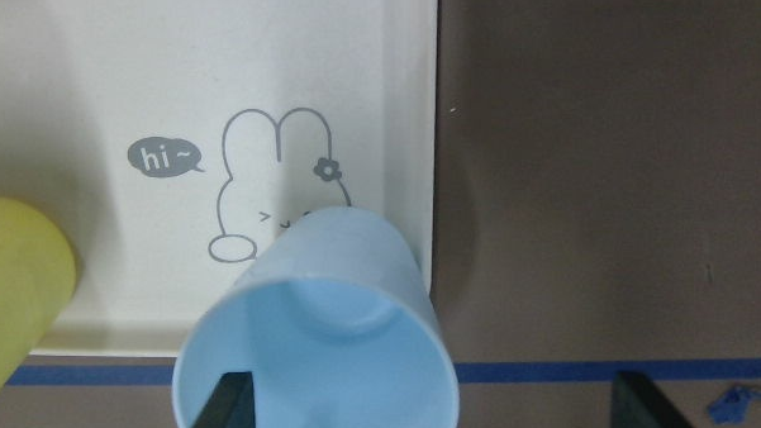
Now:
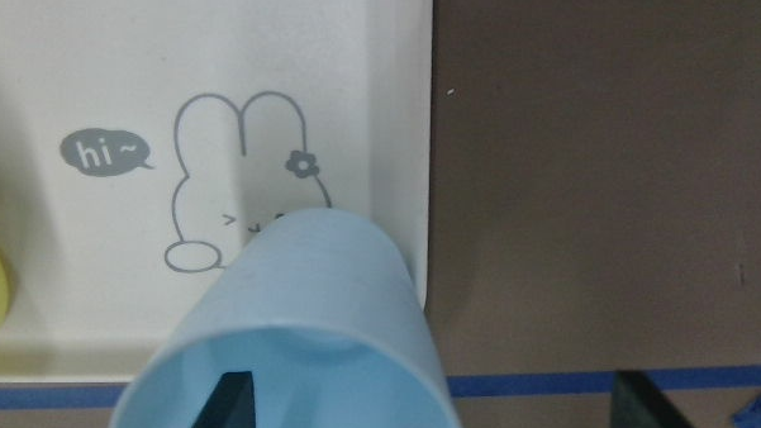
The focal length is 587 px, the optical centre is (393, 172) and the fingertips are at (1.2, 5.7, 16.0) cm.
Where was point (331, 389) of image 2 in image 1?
[347, 362]
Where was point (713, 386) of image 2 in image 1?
[689, 378]
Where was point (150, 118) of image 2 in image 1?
[202, 129]
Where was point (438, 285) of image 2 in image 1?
[441, 278]
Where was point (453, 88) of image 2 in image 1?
[455, 106]
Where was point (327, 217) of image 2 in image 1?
[347, 214]
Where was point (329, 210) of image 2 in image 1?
[349, 208]
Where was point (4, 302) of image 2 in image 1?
[70, 285]
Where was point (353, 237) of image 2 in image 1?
[369, 227]
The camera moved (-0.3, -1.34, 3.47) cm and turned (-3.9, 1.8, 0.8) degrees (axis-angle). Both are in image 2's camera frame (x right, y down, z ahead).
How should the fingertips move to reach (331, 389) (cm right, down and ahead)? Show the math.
In image 1: (347, 362)
Lens distortion: small
Without the rotation = (347, 362) rotated by (3.9, -1.8, -0.8) degrees = (332, 320)
Shift in y = 320 - 389 = -69 px
Pixels from centre = 320 - 172 = 148 px
Depth = (focal length * move down - pixels from centre * move ahead) / shift = (587 * (-1.34) - 148 * 3.47) / (-69) = (-786.58 - 513.56) / (-69) = -1300.14 / (-69) = 18.8 cm
Right of the camera = (x - centre x) * depth / focal length = (331 - 393) * 18.8 / 587 = -2.0 cm
Down from the camera = (y - centre y) * depth / focal length = (389 - 172) * 18.8 / 587 = 6.9 cm
From the fingertips = (right, down, depth) - fingertips = (-2.0, 6.9, 18.8) - (1.2, 5.7, 16.0) = (-3.2, 1.2, 2.8) cm
Between the fingers? no
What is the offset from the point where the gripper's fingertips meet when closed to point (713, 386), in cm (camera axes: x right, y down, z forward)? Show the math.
In image 1: (689, 378)
Lens distortion: small
Without the rotation = (689, 378) rotated by (3.9, -1.8, -0.8) degrees = (663, 328)
Shift in y = 328 - 386 = -58 px
Pixels from centre = 328 - 172 = 156 px
Depth = (focal length * move down - pixels from centre * move ahead) / shift = (587 * (-1.34) - 156 * 3.47) / (-58) = (-786.58 - 541.32) / (-58) = -1327.9 / (-58) = 22.9 cm
Right of the camera = (x - centre x) * depth / focal length = (713 - 393) * 22.9 / 587 = 12.5 cm
Down from the camera = (y - centre y) * depth / focal length = (386 - 172) * 22.9 / 587 = 8.3 cm
From the fingertips = (right, down, depth) - fingertips = (12.5, 8.3, 22.9) - (1.2, 5.7, 16.0) = (11.3, 2.6, 6.9) cm
Between the fingers? no
